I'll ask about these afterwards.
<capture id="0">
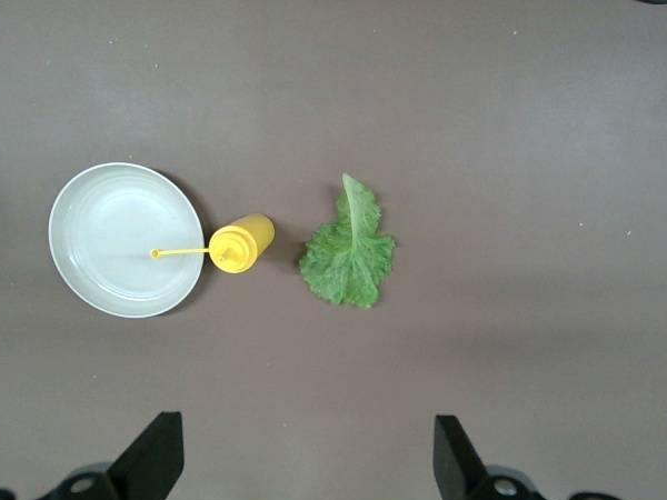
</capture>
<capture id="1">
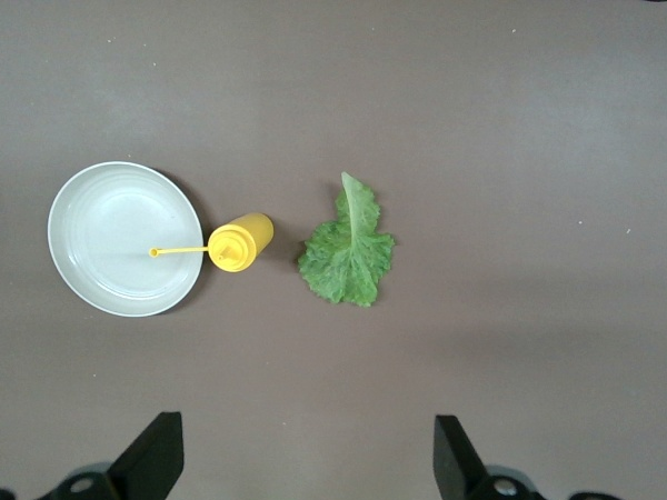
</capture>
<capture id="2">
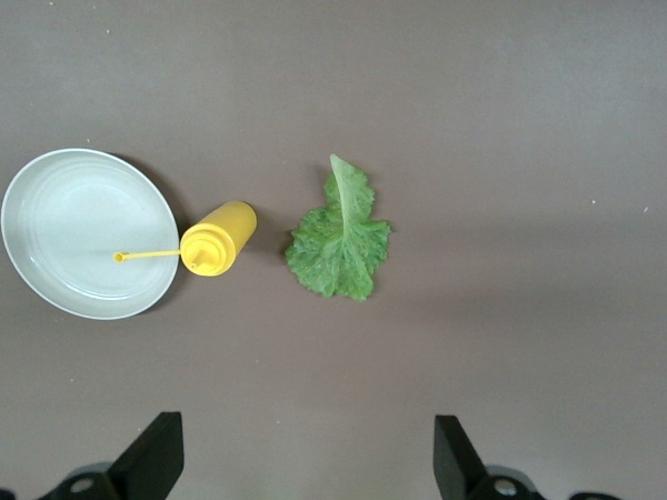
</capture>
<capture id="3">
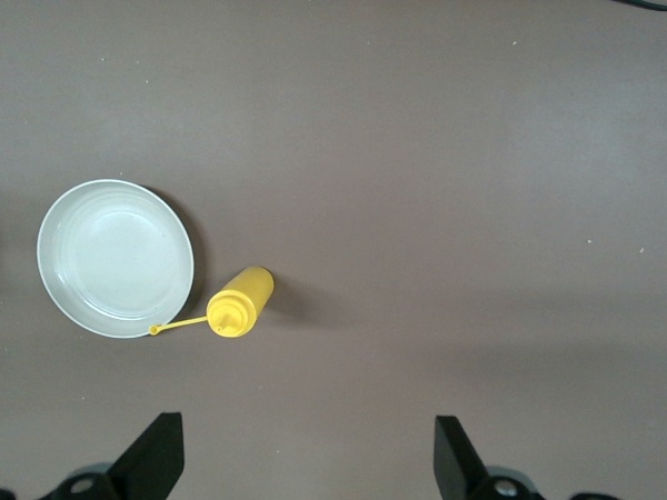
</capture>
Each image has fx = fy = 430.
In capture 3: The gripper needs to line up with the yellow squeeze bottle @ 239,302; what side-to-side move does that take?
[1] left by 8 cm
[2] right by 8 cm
[1]
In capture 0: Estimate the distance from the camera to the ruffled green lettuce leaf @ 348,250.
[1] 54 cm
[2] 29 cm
[1]
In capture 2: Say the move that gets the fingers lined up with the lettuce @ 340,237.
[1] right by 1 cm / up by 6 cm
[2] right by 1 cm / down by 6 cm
[1]
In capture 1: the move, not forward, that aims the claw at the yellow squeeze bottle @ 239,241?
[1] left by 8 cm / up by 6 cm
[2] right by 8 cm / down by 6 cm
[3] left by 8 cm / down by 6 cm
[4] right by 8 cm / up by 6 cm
[1]
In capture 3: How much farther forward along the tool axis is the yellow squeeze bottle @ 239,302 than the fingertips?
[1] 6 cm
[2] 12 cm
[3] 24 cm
[3]
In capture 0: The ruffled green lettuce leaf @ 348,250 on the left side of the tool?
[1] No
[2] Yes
[1]
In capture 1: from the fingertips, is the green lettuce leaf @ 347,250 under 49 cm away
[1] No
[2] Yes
[2]
